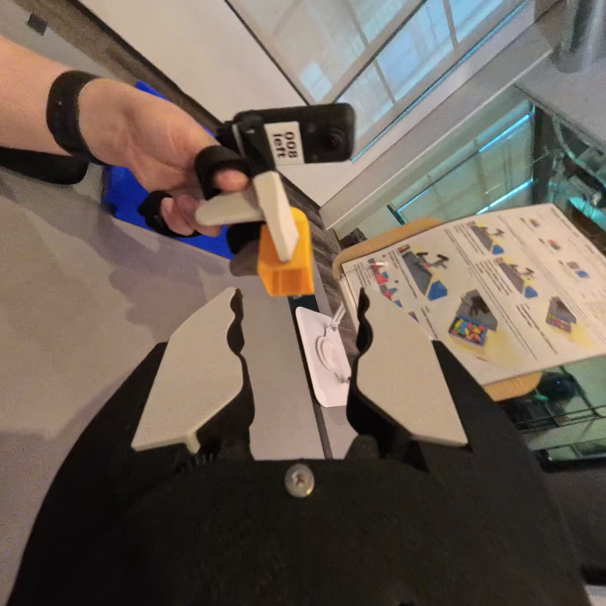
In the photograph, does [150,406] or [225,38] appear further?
[225,38]

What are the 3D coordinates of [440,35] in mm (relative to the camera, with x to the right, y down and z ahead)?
(1331, -2584, 2456)

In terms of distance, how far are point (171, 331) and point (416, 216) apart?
5.058 meters

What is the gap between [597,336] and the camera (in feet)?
1.184

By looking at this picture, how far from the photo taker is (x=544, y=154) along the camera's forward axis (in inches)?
147.68

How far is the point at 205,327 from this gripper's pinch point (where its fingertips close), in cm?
6.2

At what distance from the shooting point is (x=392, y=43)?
95.40 inches

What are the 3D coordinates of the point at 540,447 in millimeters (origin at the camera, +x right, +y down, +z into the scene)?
(3925, 2394, 4207)

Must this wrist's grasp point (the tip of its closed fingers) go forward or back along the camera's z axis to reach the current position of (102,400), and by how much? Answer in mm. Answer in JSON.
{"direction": "forward", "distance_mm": 103}

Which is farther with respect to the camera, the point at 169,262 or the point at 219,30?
the point at 219,30

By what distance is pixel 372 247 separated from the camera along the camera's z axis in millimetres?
523

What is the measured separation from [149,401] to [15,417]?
0.782 ft

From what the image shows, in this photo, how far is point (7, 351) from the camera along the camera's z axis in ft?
0.712

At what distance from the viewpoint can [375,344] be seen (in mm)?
90

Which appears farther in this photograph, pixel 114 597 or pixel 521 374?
pixel 521 374

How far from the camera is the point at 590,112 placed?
2.139 meters

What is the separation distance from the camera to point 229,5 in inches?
76.21

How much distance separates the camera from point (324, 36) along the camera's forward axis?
2.259 metres

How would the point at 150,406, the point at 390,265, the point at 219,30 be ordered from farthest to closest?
the point at 219,30
the point at 390,265
the point at 150,406

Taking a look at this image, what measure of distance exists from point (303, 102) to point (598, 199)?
361.8 cm

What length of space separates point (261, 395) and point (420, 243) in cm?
39.8

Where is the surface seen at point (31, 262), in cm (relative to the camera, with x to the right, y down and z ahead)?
(-27.7, -4.1, 25.9)

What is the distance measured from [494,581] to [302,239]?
0.152m

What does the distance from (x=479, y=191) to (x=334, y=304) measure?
12.594ft

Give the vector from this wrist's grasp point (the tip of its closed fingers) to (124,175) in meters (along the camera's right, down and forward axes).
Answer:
(-0.216, -0.148, 0.165)

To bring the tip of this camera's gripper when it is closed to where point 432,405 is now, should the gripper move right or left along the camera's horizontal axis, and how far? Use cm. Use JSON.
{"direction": "right", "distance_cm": 3.7}

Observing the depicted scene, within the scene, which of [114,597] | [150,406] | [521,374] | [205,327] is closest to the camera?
[114,597]
